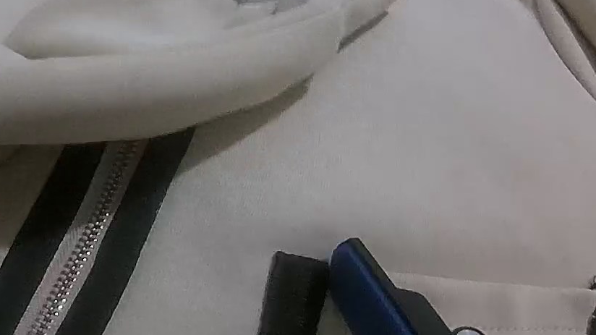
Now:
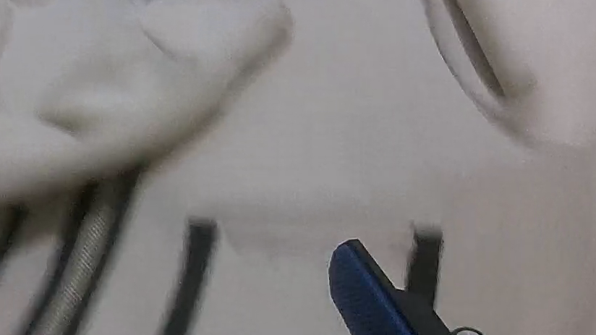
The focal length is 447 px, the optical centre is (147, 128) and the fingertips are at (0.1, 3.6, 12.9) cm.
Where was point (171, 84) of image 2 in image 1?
[234, 28]
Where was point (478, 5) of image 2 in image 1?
out of view
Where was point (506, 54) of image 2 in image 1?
out of view
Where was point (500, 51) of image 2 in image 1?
out of view
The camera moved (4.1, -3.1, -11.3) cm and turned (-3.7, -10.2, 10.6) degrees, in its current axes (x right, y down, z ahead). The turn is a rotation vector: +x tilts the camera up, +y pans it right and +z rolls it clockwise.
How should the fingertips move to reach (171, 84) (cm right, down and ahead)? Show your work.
Same point in image 1: (234, 28)
Lens distortion: small
Without the rotation = (234, 28) rotated by (3.7, 10.2, -10.6) degrees = (298, -32)
Shift in x = 298 - 171 = 127 px
Pixels from centre = 298 - 147 = 151 px
Depth = (focal length * move right - pixels from centre * move ahead) / shift = (447 * 4.1 - 151 * (-11.3)) / 127 = (1832.7 - (-1706.3)) / 127 = 3539 / 127 = 27.9 cm
Right of the camera = (x - centre x) * depth / focal length = (171 - 147) * 27.9 / 447 = 1.5 cm
Down from the camera = (y - centre y) * depth / focal length = (84 - 128) * 27.9 / 447 = -2.7 cm
From the fingertips = (right, down, depth) - fingertips = (1.5, -2.7, 27.9) - (0.1, 3.6, 12.9) = (1.4, -6.3, 15.0) cm
Between the fingers? no
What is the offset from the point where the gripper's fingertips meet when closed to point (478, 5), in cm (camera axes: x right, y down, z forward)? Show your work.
Same point in image 1: out of view, so can't triangulate
Estimated depth ≈ 18.9 cm
Right of the camera ≈ 18.2 cm
Down from the camera ≈ -6.8 cm
From the fingertips = (right, down, depth) - fingertips = (18.2, -6.8, 18.9) - (0.1, 3.6, 12.9) = (18.1, -10.4, 6.0) cm
Between the fingers? no
